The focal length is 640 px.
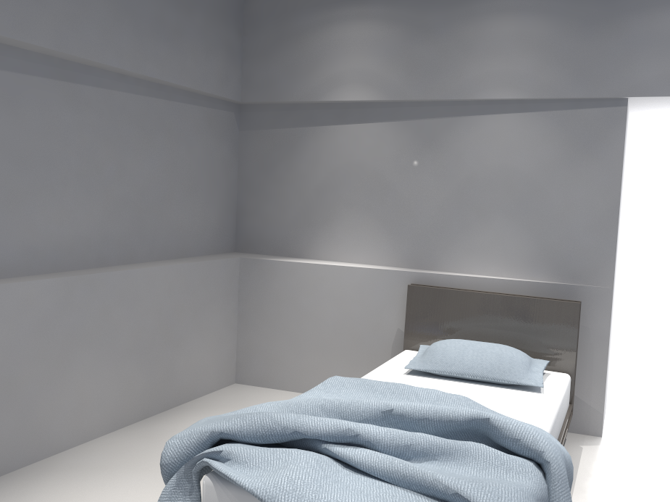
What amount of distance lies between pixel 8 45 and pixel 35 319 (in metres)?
1.29

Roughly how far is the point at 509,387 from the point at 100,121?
2623 millimetres

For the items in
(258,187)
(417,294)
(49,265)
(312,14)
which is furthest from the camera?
(258,187)

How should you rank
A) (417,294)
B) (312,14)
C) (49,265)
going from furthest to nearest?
(312,14) → (417,294) → (49,265)

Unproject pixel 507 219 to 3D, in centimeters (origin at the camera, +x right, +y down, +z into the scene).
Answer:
(107, -19, 397)

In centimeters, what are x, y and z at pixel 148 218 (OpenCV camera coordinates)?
(-115, -20, 397)

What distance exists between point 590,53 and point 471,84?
2.31 feet

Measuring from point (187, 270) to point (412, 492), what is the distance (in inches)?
94.8

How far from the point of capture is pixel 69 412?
334cm

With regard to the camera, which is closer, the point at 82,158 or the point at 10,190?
the point at 10,190

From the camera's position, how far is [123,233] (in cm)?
379

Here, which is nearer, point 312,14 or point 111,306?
point 111,306

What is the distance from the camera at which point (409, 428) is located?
2.46 m

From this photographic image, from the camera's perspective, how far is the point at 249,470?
6.85 ft

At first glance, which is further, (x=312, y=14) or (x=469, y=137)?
(x=312, y=14)

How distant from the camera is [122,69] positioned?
139 inches

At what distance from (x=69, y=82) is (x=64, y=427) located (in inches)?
69.9

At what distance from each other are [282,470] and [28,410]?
5.57 ft

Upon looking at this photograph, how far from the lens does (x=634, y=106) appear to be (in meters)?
3.96

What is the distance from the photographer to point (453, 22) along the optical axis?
3974mm

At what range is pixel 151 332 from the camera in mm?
3806

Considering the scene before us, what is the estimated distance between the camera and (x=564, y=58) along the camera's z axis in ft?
12.2

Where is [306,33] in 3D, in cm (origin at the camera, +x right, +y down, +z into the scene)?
(-20, -149, 438)
